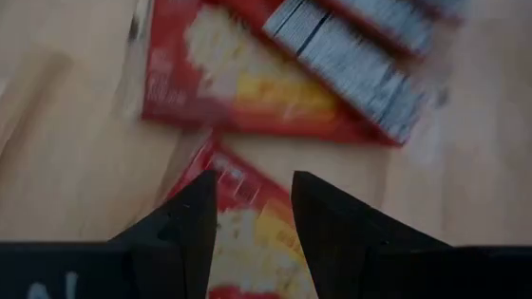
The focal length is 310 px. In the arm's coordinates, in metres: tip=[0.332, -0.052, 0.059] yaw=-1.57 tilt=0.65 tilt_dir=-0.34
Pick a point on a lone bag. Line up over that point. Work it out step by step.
Lone bag: at (242, 243)
Spot straight below the gripper: (223, 193)
Offset right in the image ~ 0.011 m
Offset up in the image ~ -0.025 m
Image right, in the arm's axes = (cos(yaw), sin(yaw)) = (cos(-1.57), sin(-1.57)) = (0.001, -1.000)
Image up, in the arm's axes = (-sin(yaw), cos(yaw)) = (1.000, 0.001)
Move = offset right * image right + offset up * image up = 0.011 * (0.001, -1.000) + (-0.025) * (1.000, 0.001) = (-0.025, -0.011) m
Target = tip + move = (0.332, -0.052) + (-0.025, -0.011) = (0.307, -0.063) m
Length of the move = sqrt((-0.025)**2 + (-0.011)**2) = 0.027 m
Lined up before the move (within 0.02 m)? 0.027 >= 0.02, so no
